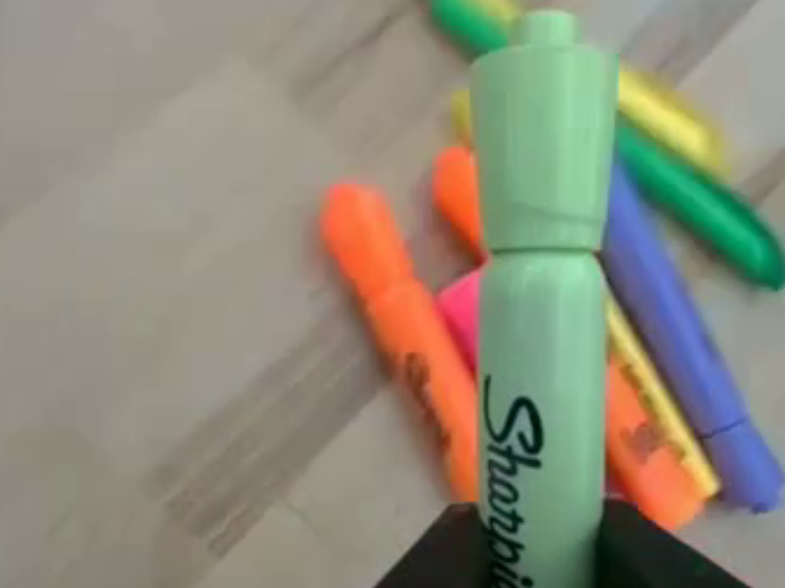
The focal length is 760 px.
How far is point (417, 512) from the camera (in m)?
0.20
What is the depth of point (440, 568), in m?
0.08
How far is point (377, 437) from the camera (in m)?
0.20
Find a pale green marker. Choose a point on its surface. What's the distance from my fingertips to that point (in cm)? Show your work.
Where the fingertips would meet: at (527, 532), depth ~ 10.9 cm
Pale green marker: at (538, 306), depth ~ 9.2 cm
Ahead = object depth - fingertip depth = 9.2 - 10.9 = -1.7 cm
Right of the fingertips ~ 0.0 cm
Down from the fingertips ~ -3.0 cm
Total distance = sqrt(ahead**2 + right**2 + down**2) = sqrt((-1.7)**2 + 0.0**2 + (-3.0)**2) = 3.4 cm
